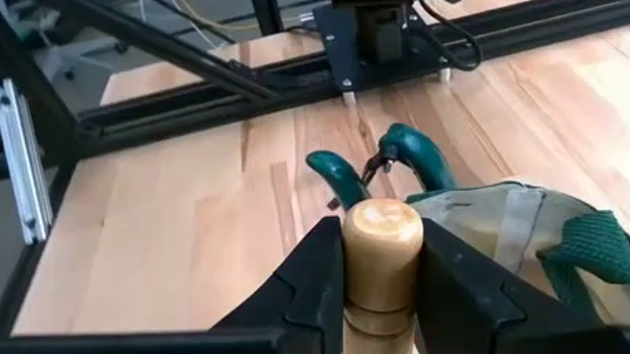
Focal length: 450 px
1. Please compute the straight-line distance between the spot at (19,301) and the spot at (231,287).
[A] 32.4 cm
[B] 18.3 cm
B
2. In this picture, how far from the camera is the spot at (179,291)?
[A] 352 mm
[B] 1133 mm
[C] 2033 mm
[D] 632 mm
A
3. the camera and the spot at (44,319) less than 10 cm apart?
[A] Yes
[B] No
B
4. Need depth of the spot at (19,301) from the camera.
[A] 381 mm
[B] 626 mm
A
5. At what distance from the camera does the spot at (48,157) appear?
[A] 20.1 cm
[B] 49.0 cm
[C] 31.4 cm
B
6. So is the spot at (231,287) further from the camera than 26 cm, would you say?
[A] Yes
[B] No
A
